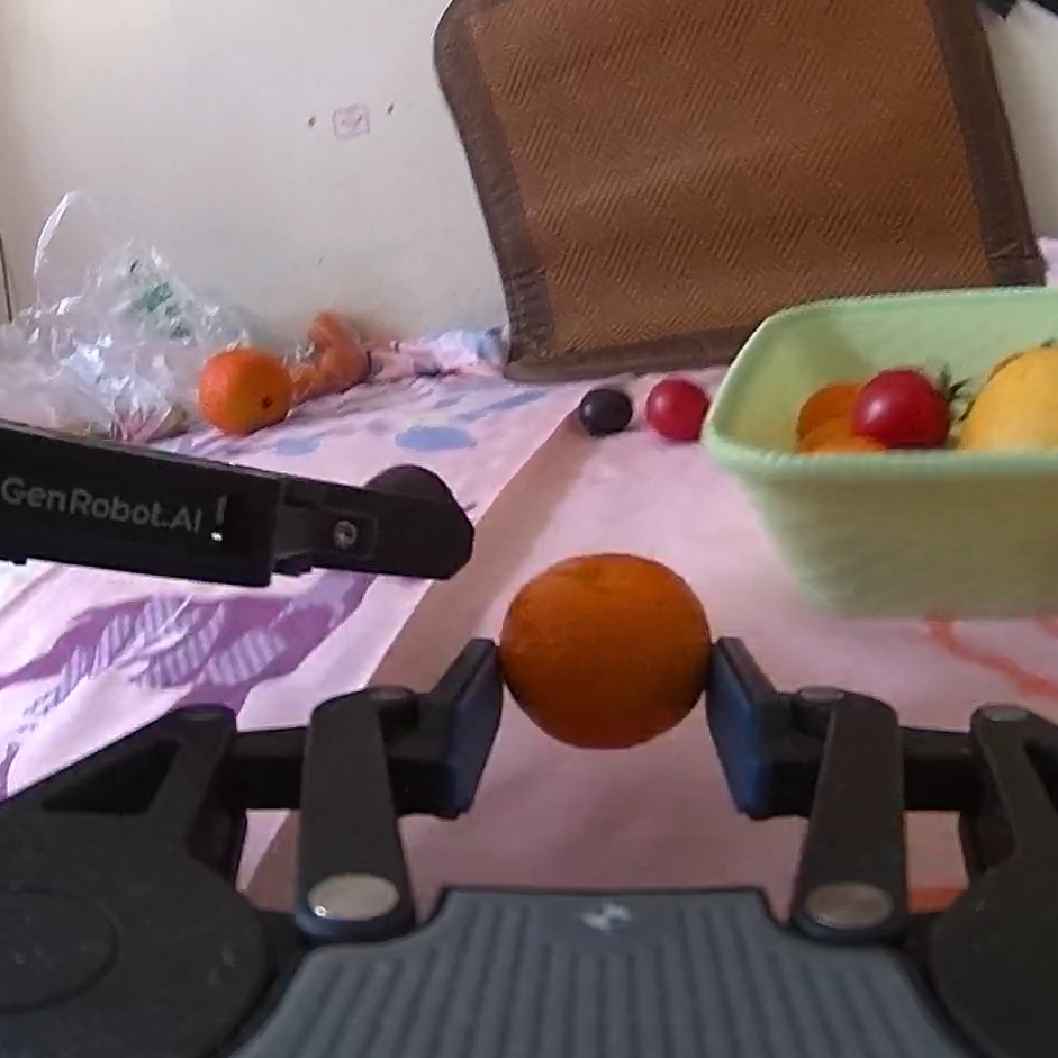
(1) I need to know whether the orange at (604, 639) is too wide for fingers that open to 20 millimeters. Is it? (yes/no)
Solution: yes
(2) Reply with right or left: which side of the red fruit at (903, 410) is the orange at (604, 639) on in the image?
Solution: left
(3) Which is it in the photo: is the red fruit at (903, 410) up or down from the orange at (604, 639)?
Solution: up
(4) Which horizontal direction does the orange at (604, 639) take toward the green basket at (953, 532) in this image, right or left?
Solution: right
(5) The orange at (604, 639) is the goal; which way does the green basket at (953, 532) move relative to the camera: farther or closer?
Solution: closer
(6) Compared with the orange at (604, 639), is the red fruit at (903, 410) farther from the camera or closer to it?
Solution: farther
